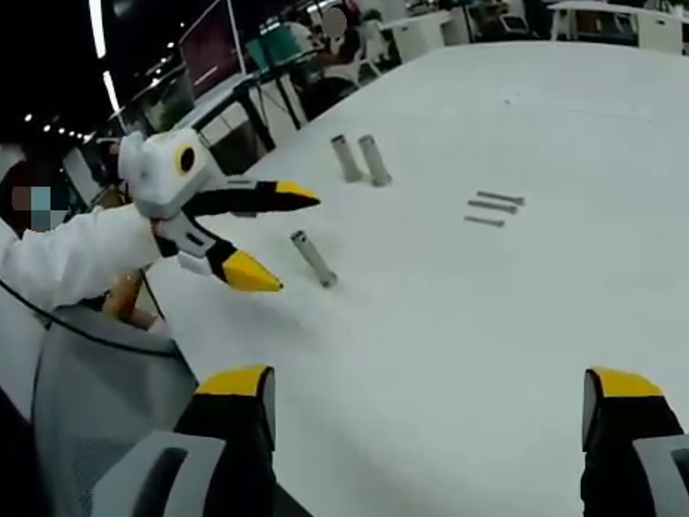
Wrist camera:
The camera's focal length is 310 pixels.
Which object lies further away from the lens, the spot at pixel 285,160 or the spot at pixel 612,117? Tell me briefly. The spot at pixel 285,160 is further away.
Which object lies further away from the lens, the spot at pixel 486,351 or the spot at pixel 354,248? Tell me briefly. The spot at pixel 354,248 is further away.
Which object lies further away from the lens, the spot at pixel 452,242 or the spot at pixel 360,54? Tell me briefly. The spot at pixel 360,54 is further away.
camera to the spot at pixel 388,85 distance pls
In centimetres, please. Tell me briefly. 74.6cm, roughly.
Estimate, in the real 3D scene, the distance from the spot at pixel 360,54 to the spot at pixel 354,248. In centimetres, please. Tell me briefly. About 263.3cm.
